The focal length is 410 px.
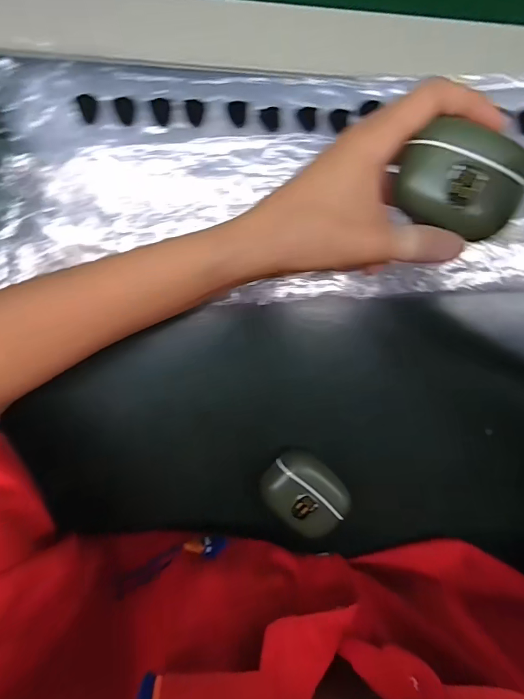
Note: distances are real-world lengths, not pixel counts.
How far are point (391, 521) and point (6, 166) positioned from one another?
1.659 ft

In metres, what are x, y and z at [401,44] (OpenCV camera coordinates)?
(0.168, -0.367, 0.489)

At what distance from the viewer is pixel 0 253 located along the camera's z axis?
0.851 ft

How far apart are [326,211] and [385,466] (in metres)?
0.403

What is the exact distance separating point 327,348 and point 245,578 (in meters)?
0.341

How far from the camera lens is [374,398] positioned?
514 mm

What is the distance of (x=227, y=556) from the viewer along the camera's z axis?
245 mm

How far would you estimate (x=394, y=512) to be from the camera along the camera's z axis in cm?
48.8

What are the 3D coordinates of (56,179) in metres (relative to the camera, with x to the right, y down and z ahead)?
(-0.126, -0.105, 0.250)

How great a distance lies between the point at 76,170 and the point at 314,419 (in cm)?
40.1

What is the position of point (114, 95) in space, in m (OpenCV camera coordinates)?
(-0.089, -0.154, 0.246)

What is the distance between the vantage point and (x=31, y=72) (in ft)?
0.801

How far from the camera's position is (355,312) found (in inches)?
20.06

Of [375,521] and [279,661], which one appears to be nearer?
[279,661]

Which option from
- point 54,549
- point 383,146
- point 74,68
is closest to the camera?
point 383,146

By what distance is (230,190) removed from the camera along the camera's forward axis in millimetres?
259

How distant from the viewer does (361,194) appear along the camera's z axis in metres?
0.176

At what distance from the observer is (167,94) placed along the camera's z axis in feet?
0.819

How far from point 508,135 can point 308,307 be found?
35.2 centimetres

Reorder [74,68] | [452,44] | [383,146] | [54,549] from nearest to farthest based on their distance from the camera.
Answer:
1. [383,146]
2. [54,549]
3. [74,68]
4. [452,44]

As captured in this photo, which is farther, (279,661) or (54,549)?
(54,549)

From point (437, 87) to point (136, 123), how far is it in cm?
17.1

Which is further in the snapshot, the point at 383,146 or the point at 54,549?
the point at 54,549
